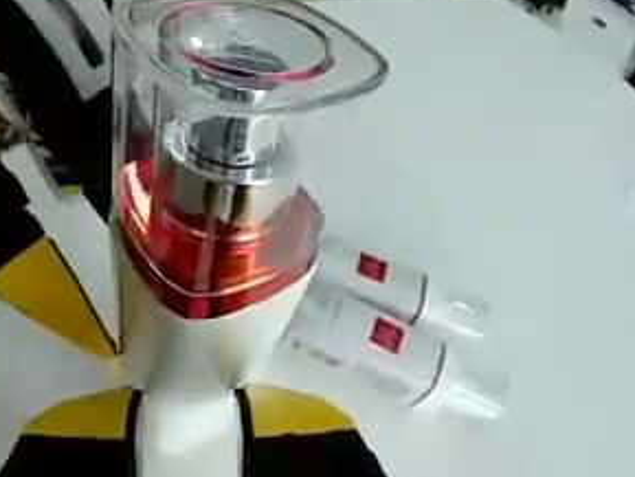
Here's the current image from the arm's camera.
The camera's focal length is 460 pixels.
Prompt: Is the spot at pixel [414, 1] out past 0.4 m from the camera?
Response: Yep.

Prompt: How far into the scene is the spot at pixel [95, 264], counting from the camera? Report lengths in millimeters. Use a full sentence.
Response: The camera sees the spot at pixel [95, 264] at a depth of 215 mm.

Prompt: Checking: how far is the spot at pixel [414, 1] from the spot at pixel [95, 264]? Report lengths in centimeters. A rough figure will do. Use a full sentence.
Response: The segment joining the spot at pixel [414, 1] and the spot at pixel [95, 264] has a length of 66 cm.

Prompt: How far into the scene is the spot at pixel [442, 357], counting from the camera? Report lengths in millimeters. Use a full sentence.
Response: The distance from the camera to the spot at pixel [442, 357] is 205 mm.

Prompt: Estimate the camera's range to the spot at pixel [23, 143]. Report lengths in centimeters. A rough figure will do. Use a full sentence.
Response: The camera sees the spot at pixel [23, 143] at a depth of 25 cm.

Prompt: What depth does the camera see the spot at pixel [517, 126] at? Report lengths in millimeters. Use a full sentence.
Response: The estimated depth of the spot at pixel [517, 126] from the camera is 457 mm.

